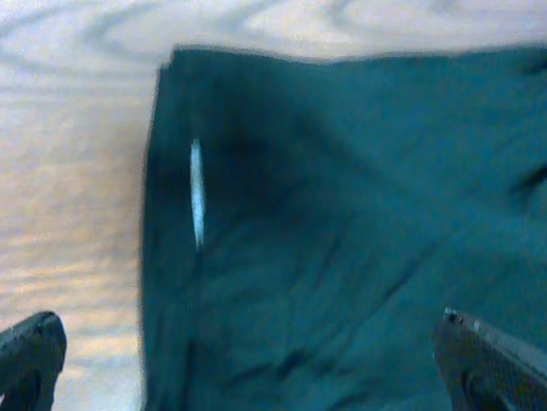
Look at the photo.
**Should the end effector go left or right so it's aligned with the black fabric near 422,178?**
right

**how far do I still have to push forward to be even with the black fabric near 422,178
Round it.**
21 centimetres

